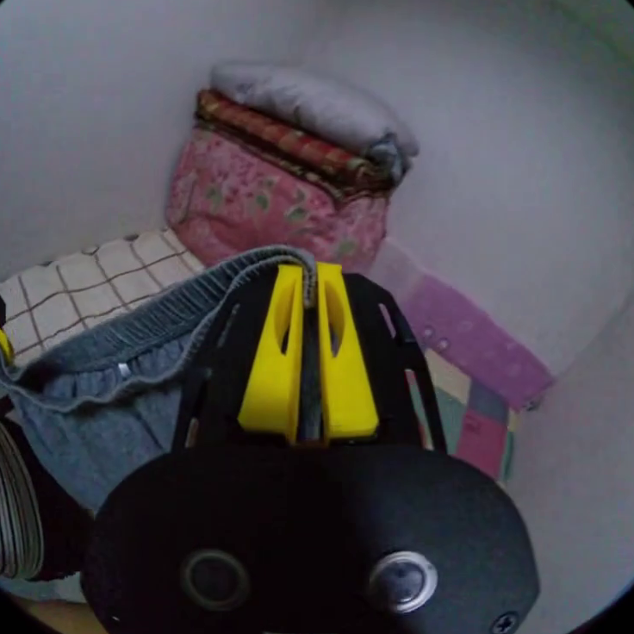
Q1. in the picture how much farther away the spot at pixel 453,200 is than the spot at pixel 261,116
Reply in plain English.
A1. 0.37 m.

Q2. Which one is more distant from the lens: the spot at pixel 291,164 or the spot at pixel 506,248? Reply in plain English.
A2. The spot at pixel 506,248 lies farther out.

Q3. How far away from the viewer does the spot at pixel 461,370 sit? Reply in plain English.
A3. Its depth is about 2.08 m.

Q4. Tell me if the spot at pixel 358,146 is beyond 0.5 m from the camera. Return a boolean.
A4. true

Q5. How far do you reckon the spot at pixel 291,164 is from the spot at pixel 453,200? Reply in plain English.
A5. ~1.11 m

